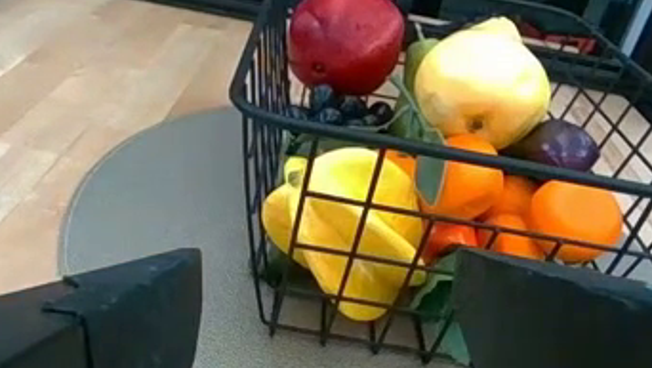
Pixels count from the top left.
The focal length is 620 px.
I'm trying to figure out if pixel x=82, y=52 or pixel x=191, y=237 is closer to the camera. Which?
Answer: pixel x=191, y=237
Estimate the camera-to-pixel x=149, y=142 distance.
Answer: about 19.2 inches
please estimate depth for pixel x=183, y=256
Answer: about 3.8 inches
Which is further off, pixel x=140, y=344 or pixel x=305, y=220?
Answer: pixel x=305, y=220
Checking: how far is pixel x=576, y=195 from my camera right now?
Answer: about 12.2 inches
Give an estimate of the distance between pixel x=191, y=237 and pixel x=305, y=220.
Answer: about 4.4 inches
